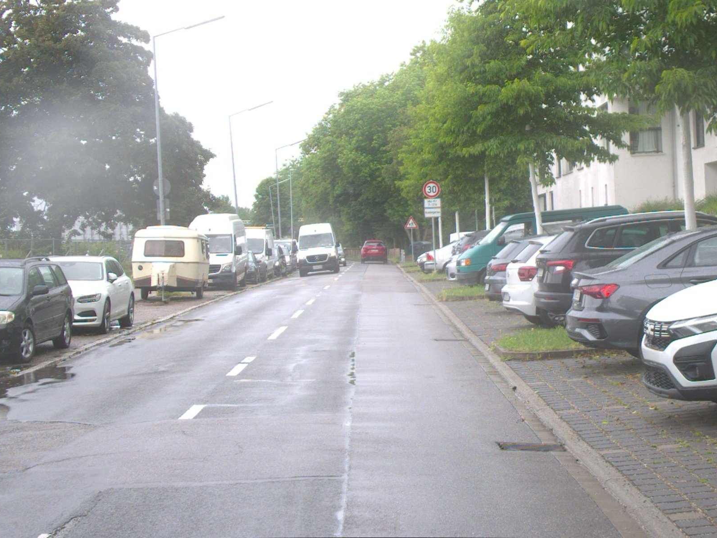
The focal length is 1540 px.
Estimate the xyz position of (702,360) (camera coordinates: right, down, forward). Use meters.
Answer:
(2.47, 0.65, 11.01)

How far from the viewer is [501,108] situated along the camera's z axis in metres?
35.6

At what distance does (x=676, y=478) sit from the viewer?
977 cm

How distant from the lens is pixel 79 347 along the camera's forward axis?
25088 millimetres

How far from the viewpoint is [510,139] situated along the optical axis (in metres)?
38.1

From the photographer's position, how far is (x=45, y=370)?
22.3 meters

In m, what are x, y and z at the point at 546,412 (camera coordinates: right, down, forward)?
(1.73, 1.31, 14.08)

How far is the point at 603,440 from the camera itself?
468 inches

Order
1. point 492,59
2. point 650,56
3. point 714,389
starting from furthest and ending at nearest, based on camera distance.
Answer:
point 492,59
point 650,56
point 714,389

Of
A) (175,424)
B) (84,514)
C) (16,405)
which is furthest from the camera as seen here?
(16,405)

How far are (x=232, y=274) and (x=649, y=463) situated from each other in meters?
45.0

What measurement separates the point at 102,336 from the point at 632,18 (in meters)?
15.2

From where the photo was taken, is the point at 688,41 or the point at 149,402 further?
the point at 688,41

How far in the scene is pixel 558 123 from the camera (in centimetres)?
3559

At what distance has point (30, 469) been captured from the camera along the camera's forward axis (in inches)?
434

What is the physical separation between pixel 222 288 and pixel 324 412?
40.6 meters

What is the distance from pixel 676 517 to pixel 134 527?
3018mm

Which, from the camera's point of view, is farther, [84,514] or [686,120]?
[686,120]

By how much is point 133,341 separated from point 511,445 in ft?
56.6

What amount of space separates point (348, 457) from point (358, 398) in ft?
14.4

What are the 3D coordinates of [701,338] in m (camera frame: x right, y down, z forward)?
(2.49, 0.50, 11.09)

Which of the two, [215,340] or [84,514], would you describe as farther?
[215,340]

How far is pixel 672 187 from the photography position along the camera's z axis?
61.0m
